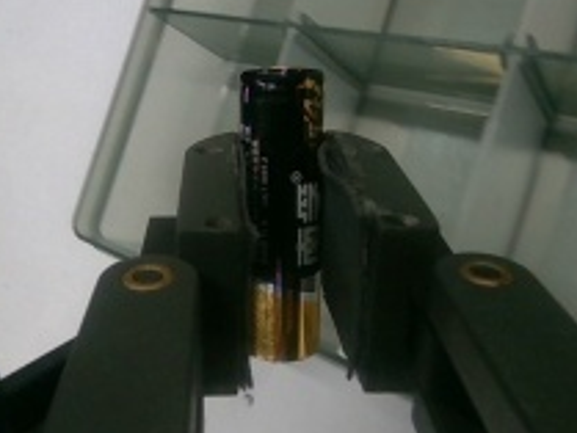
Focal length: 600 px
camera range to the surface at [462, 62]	12 cm
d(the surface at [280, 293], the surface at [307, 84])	3 cm
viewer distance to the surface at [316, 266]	10 cm
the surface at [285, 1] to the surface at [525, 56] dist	10 cm
